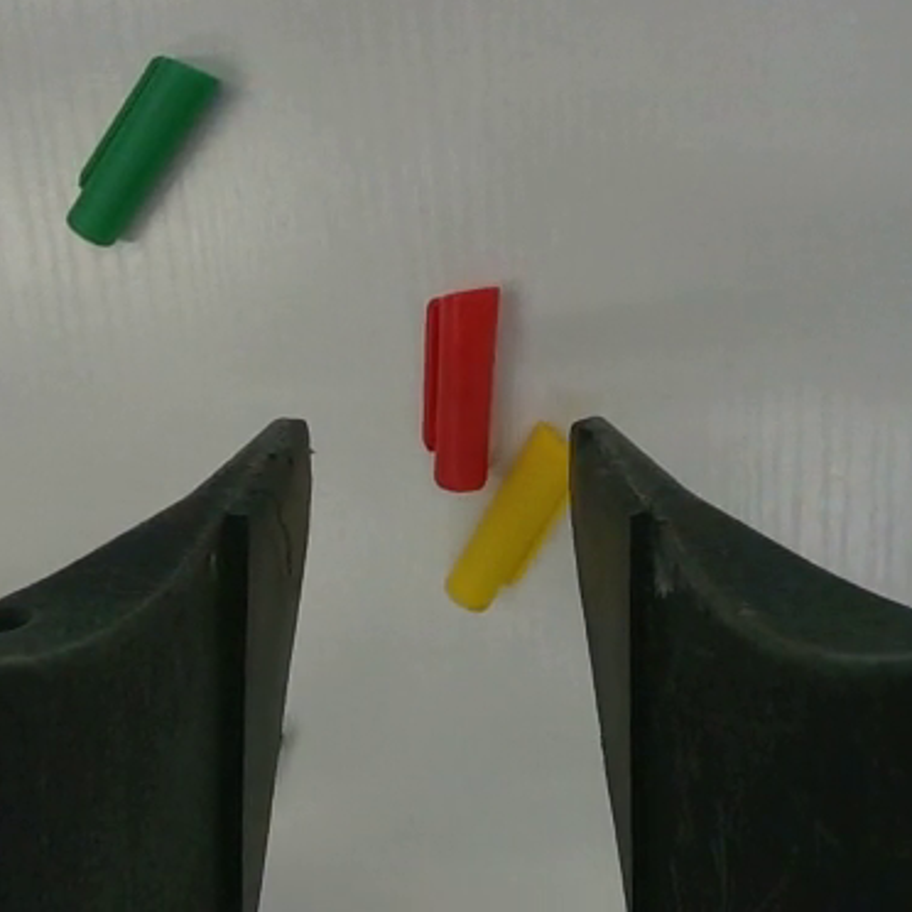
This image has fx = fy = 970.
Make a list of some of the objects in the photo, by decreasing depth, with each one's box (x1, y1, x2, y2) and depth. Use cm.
- yellow marker cap: [446, 422, 569, 610], 19.5 cm
- red marker cap: [422, 287, 500, 493], 18.8 cm
- green marker cap: [66, 56, 221, 245], 18.5 cm

